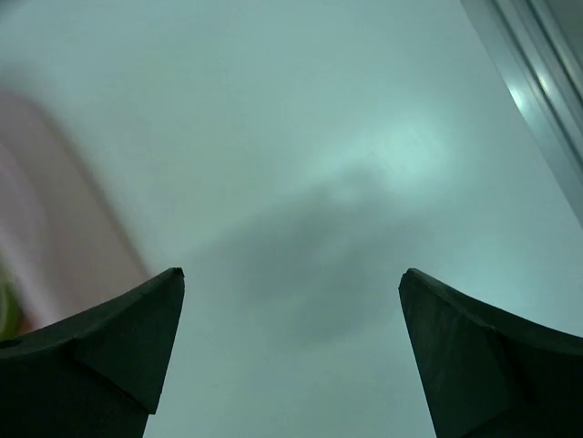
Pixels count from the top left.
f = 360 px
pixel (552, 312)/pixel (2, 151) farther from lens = pixel (2, 151)
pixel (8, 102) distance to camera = 36.9 cm
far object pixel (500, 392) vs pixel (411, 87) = pixel (411, 87)
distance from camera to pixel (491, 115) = 29.6 cm
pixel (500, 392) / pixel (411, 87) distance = 27.9 cm
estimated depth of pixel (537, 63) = 28.4 cm
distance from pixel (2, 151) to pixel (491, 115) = 47.6 cm
